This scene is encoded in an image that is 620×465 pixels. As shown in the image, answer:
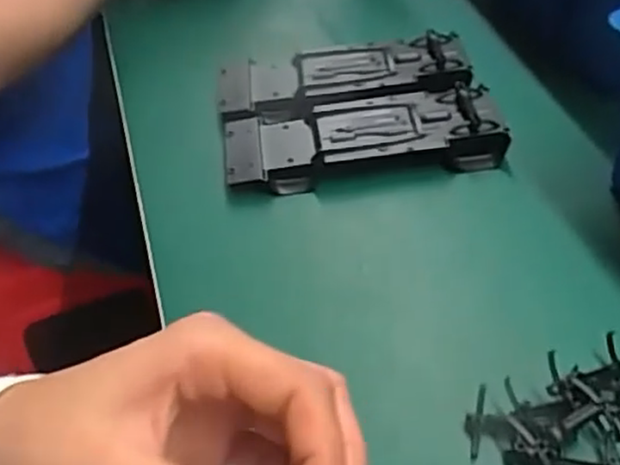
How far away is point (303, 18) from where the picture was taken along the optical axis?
0.695 metres

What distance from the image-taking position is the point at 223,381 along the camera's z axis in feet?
0.724

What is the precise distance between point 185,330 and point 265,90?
0.353 metres

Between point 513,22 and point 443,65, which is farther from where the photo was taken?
point 513,22

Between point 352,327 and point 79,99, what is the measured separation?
0.452 metres

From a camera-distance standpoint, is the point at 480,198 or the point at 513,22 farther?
the point at 513,22

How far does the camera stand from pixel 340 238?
45.2 cm

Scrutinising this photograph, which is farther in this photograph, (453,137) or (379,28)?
(379,28)

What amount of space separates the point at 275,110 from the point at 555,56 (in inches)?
9.84

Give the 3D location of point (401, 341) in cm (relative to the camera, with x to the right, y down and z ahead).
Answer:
(5.2, 6.2, 38.6)

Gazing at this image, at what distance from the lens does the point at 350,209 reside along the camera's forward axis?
47.0cm

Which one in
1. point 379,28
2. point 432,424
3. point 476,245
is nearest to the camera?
point 432,424

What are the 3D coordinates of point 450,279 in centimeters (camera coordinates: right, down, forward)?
(8.6, 2.9, 42.0)

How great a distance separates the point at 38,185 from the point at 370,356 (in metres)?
0.478

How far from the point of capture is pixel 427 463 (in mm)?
328

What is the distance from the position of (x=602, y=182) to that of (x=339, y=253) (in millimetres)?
185

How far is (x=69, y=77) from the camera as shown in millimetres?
706

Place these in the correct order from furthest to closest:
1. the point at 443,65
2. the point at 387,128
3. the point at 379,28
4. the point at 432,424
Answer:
the point at 379,28
the point at 443,65
the point at 387,128
the point at 432,424

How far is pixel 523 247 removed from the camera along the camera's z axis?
0.438m

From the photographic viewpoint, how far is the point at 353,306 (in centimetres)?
40.6

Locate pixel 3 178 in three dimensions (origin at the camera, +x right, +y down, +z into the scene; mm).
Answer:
(-316, -55, 714)

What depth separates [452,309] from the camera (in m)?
0.406

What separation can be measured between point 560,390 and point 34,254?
0.633 metres
